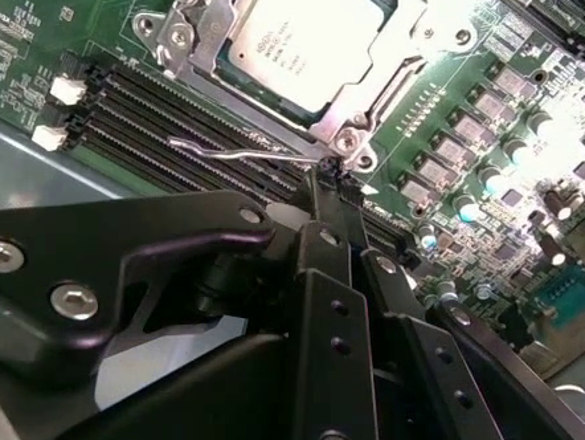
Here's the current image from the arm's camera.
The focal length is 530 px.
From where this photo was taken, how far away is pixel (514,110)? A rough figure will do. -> 19 centimeters.
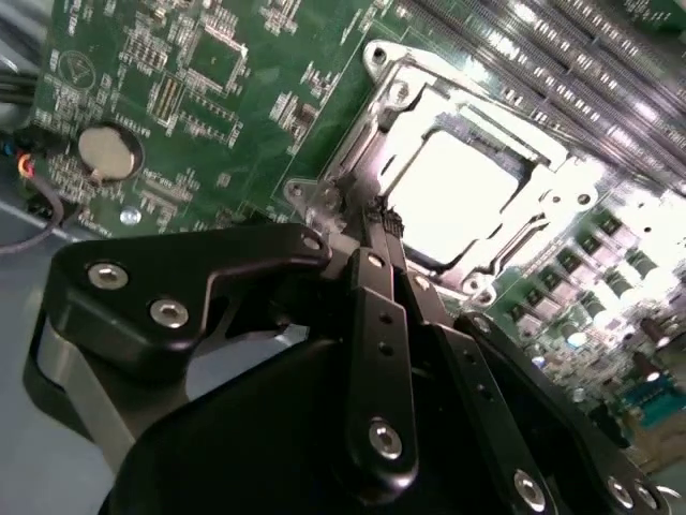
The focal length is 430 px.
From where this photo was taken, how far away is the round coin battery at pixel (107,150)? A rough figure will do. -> 15 centimeters.
